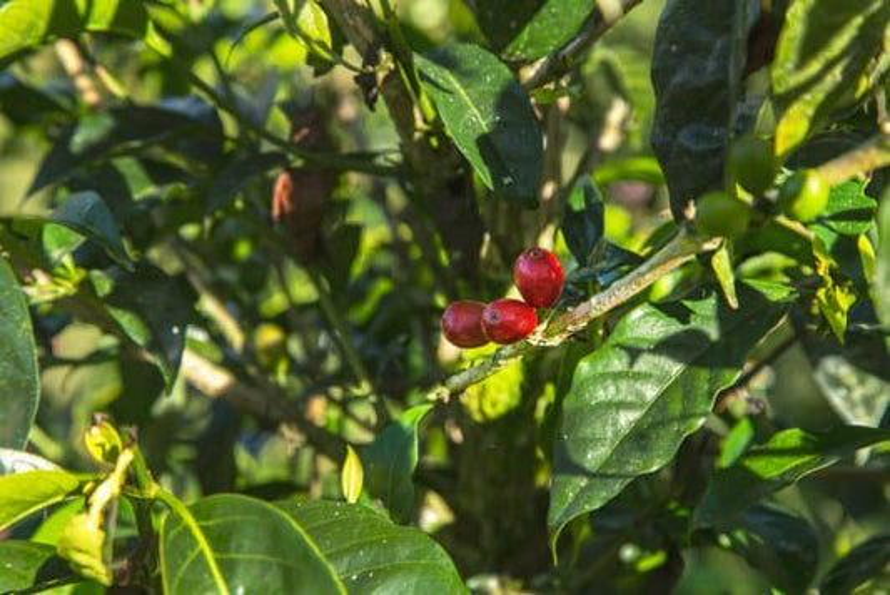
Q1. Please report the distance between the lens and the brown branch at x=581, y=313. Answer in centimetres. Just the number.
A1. 45.4

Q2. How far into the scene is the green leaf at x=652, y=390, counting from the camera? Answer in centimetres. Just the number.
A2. 48.8

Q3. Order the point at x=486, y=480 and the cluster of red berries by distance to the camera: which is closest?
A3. cluster of red berries

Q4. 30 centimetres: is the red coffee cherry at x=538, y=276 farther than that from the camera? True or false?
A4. true

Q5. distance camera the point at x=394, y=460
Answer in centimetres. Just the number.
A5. 51.1

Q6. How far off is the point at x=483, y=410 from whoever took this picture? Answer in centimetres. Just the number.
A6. 56.9

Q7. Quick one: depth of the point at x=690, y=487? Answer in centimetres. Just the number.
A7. 61.3

